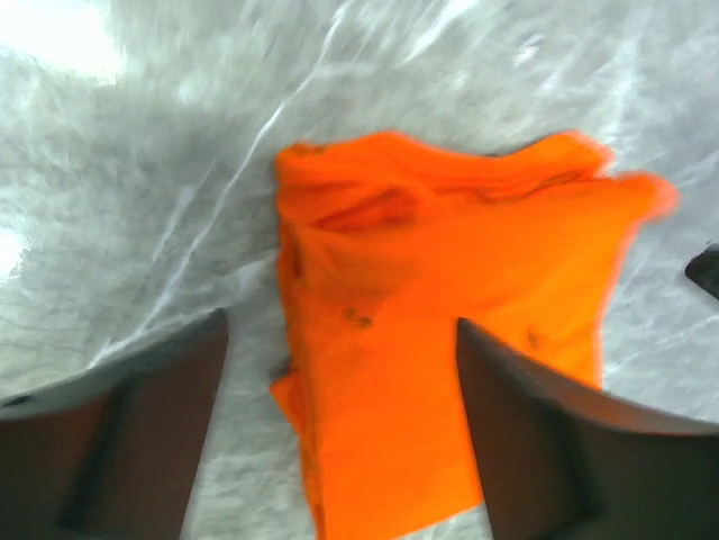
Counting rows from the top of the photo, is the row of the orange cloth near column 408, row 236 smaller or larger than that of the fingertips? Smaller
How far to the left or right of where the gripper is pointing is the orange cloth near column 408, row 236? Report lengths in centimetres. Right by 2.9 cm
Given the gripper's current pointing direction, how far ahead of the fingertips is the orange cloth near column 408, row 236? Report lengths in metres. About 0.062 m
